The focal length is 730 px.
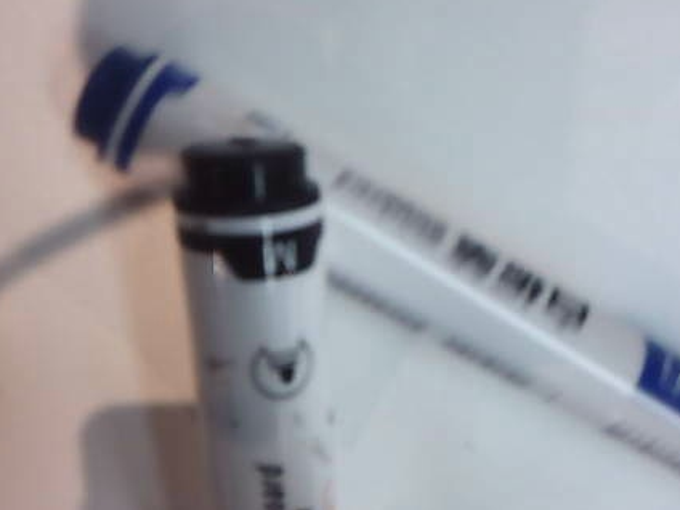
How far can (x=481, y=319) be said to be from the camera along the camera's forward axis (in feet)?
0.322

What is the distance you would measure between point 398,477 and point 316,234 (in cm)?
5.7

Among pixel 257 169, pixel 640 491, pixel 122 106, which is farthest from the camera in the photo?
pixel 640 491

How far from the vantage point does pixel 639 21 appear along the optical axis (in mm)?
101

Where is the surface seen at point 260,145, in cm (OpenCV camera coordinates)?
(-0.8, -1.1, 7.7)

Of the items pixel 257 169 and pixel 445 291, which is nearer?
pixel 257 169

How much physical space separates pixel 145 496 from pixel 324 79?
7.1cm

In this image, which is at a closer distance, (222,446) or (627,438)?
(222,446)

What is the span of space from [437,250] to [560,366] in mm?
24

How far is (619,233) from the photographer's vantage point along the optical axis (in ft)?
0.353

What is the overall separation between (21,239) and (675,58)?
0.096 meters

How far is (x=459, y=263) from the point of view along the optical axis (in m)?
0.098

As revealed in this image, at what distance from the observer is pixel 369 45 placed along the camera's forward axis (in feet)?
0.333

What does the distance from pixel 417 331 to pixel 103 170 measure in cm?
5.1

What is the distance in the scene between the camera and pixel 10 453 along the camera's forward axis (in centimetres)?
11.5

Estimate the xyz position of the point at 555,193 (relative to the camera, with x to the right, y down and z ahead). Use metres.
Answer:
(0.031, -0.009, 0.106)

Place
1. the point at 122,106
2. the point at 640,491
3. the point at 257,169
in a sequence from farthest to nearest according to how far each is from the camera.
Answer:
the point at 640,491 → the point at 122,106 → the point at 257,169

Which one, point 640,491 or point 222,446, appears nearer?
point 222,446

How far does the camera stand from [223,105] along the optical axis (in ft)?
0.310

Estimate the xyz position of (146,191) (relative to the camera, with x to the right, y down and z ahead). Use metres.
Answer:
(-0.028, -0.009, 0.105)

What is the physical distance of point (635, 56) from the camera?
0.334ft

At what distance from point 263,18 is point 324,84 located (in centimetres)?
1.2

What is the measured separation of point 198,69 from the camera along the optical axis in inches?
4.01
